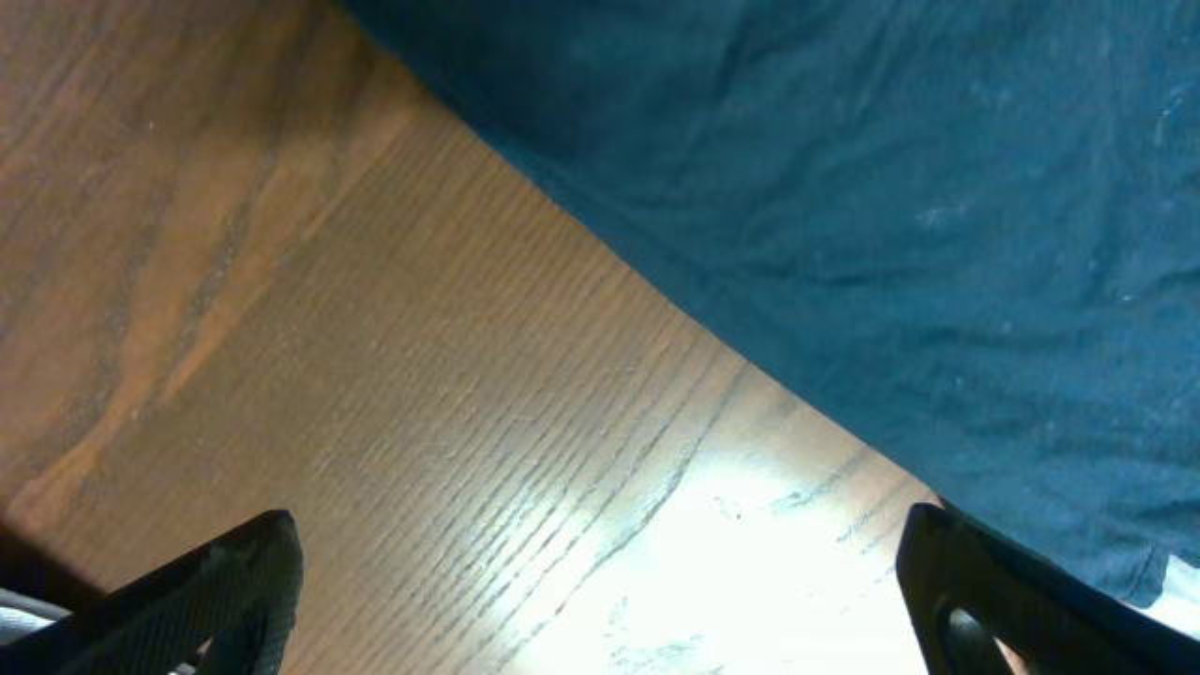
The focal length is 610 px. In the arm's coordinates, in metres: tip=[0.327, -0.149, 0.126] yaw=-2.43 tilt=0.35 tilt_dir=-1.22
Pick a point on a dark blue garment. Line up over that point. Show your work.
Dark blue garment: pixel (889, 177)
Where the gripper would land: (551, 390)
Offset right in the picture ≈ 0.117 m
Offset up in the picture ≈ 0.077 m
Picture right, in the arm's axes = (cos(yaw), sin(yaw)) = (cos(-2.43), sin(-2.43)) = (-0.757, -0.653)
Picture up, in the arm's axes = (-sin(yaw), cos(yaw)) = (0.653, -0.757)
Move = offset right * picture right + offset up * picture up = 0.117 * (-0.757, -0.653) + 0.077 * (0.653, -0.757) = (-0.038, -0.135) m
Target = tip + move = (0.327, -0.149) + (-0.038, -0.135) = (0.289, -0.284) m
Length of the move = sqrt((-0.038)^2 + (-0.135)^2) = 0.140 m
Already lined up (within 0.02 m)? 0.140 >= 0.02, so no
